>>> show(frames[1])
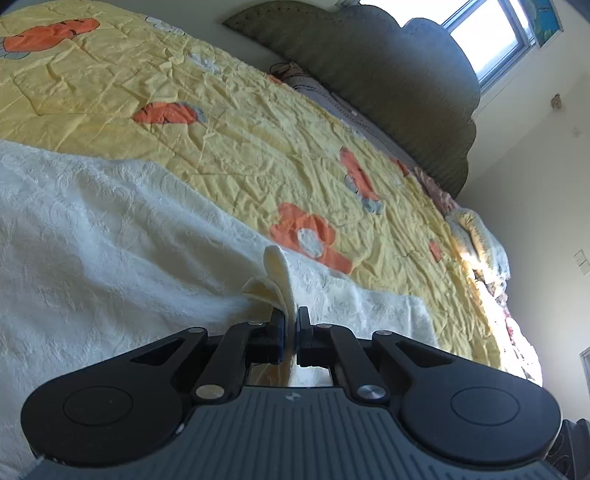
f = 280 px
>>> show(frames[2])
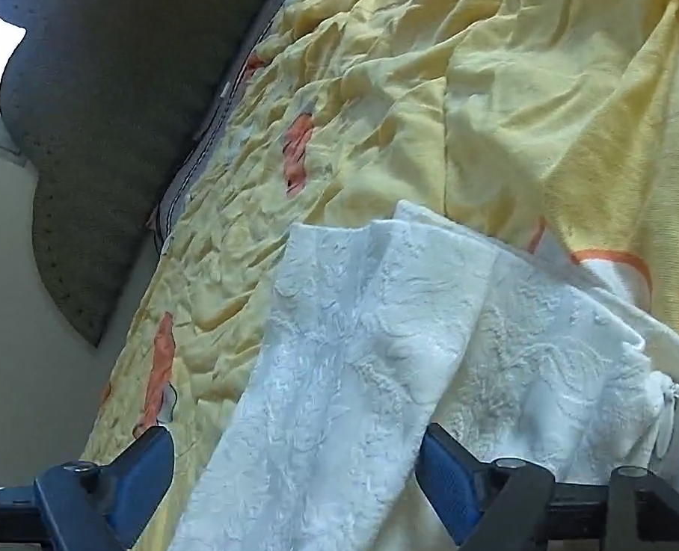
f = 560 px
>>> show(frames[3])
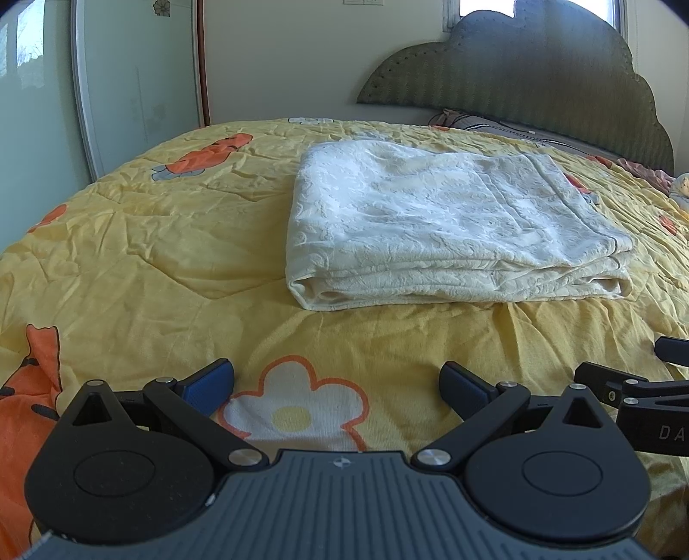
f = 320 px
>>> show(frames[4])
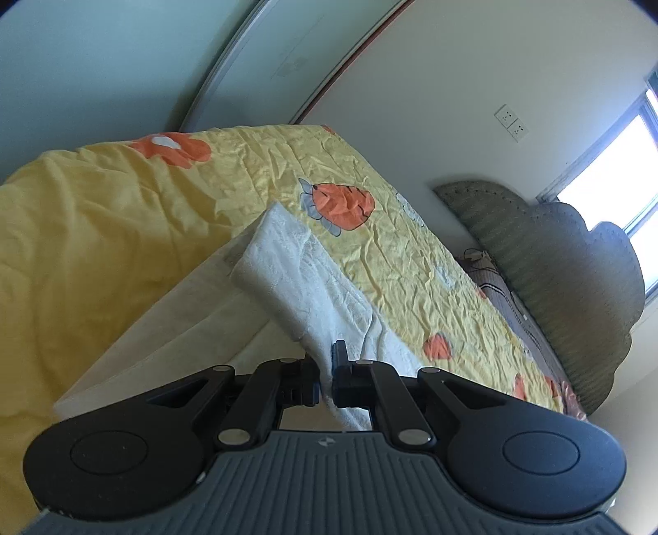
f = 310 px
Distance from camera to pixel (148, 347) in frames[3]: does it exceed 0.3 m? nope
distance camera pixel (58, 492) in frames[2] 0.075 m.
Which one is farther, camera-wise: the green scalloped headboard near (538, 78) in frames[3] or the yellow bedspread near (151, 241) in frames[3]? The farther one is the green scalloped headboard.
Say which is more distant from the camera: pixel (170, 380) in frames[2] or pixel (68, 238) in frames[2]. My answer is pixel (68, 238) in frames[2].
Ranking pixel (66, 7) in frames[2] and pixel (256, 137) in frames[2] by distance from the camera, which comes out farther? Farther: pixel (66, 7) in frames[2]
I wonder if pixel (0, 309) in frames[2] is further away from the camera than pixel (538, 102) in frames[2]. yep
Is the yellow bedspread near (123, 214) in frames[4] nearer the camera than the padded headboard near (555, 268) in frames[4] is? yep
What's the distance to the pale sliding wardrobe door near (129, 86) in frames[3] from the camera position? About 0.738 m.
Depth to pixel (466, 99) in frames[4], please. Around 1.147 m.
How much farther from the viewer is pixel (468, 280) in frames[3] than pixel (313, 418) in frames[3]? Pixel (468, 280) in frames[3] sits 0.041 m further back.
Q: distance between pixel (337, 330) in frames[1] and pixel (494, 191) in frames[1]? Around 2.478 m, point to point.
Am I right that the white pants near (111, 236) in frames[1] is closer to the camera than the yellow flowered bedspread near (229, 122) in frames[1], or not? yep
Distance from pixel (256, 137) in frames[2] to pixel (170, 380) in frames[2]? Around 0.254 m, point to point.
